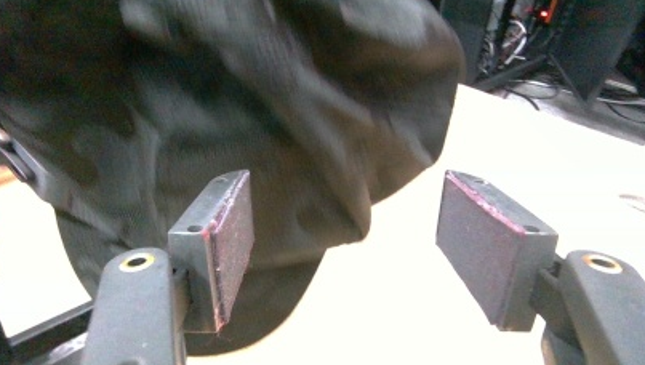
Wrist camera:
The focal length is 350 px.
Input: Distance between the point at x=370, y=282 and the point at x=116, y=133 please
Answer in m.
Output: 0.216 meters or so.
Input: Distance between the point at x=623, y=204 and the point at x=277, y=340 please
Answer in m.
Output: 0.343 meters or so.
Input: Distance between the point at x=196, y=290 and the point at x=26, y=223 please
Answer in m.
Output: 0.436 meters or so.
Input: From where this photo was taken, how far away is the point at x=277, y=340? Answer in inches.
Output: It's 10.2 inches away.
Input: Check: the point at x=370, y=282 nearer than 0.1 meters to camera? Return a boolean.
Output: False
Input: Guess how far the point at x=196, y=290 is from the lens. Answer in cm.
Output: I'd estimate 6.9 centimeters.
